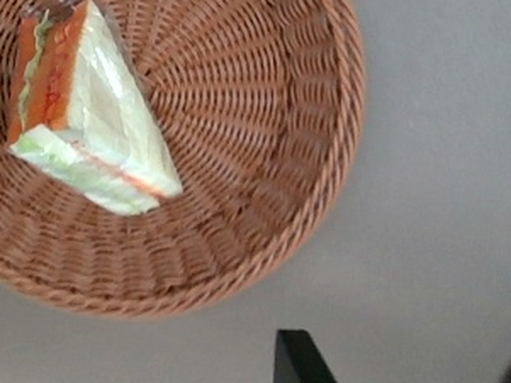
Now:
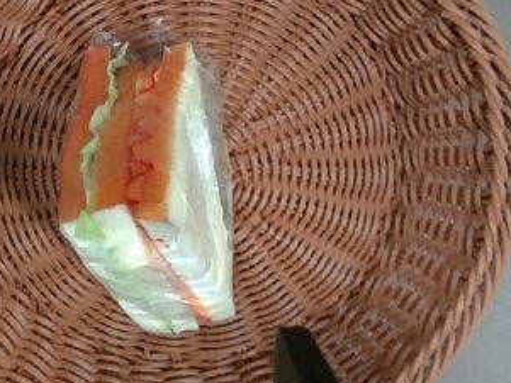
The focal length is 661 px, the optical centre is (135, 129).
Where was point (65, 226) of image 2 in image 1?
[11, 146]
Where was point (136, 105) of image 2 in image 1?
[55, 55]
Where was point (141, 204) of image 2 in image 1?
[52, 120]
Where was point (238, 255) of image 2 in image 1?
[176, 144]
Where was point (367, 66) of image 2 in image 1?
out of view
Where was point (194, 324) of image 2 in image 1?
[153, 202]
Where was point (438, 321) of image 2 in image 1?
[325, 158]
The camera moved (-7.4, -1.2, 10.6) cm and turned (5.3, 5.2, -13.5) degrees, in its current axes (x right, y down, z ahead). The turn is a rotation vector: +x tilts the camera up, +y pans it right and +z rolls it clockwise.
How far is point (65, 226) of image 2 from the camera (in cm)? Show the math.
Match in image 1: (11, 146)
Lens distortion: small
With the camera's turn undone = (11, 146) rotated by (-5.3, -5.2, 13.5) degrees = (-60, 171)
Disparity in x = -60 − 65 = -125 px
Pixels from centre = -60 − 135 = -195 px
Depth = (focal length × move right − pixels from centre × move ahead) ÷ disparity = (661 × (-7.4) − (-195) × 10.6) ÷ (-125) = (-4891.4 − (-2067)) ÷ (-125) = -2824.4 ÷ (-125) = 22.6 cm
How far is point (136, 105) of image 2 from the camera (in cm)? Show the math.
Match in image 1: (55, 55)
Lens distortion: small
With the camera's turn undone = (55, 55) rotated by (-5.3, -5.2, 13.5) degrees = (7, 92)
Disparity in x = 7 − 136 = -129 px
Pixels from centre = 7 − 135 = -128 px
Depth = (focal length × move right − pixels from centre × move ahead) ÷ disparity = (661 × (-7.4) − (-128) × 10.6) ÷ (-129) = (-4891.4 − (-1356.8)) ÷ (-129) = -3534.6 ÷ (-129) = 27.4 cm
